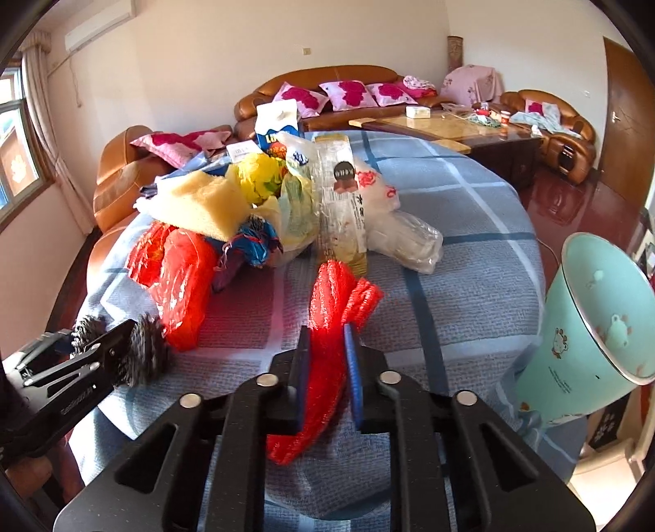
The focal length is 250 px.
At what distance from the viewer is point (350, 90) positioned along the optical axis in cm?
193.1

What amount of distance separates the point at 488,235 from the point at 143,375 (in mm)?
287

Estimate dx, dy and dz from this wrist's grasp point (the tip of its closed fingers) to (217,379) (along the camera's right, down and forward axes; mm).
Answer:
(-65, 30, 4)

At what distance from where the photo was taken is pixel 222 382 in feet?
0.430

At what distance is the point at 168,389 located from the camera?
127mm

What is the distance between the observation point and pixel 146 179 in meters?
1.029

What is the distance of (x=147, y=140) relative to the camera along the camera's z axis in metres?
1.105

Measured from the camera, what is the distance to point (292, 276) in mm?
187

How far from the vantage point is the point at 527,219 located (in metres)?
0.198

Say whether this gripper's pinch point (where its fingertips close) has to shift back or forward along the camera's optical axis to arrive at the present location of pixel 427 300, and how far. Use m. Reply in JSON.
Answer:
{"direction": "forward", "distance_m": 0.026}

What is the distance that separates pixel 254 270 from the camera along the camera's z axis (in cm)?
19.8

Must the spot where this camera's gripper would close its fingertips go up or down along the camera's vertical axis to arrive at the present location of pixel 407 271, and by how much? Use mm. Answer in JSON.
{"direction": "up", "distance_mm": 35}

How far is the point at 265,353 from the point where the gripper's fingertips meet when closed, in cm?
4.1

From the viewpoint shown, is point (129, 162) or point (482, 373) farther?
point (129, 162)

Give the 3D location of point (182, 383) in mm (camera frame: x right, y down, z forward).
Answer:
(-90, 73, 131)

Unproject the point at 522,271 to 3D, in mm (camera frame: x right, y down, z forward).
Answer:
(155, 2, 153)

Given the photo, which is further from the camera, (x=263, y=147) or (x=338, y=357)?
(x=263, y=147)

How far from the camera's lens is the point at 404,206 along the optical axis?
0.246m

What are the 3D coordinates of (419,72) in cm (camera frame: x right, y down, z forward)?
(130.6, -269.0, 249.6)

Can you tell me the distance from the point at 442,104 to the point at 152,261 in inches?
78.89

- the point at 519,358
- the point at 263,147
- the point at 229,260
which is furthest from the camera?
the point at 263,147

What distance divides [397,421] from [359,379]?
23 millimetres

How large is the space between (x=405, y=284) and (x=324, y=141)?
11.8cm

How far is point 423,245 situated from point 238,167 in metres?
0.165

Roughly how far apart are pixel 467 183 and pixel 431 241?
15.5 cm

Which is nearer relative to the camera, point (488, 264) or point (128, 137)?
point (488, 264)

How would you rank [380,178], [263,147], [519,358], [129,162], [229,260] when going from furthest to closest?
[129,162], [263,147], [380,178], [229,260], [519,358]
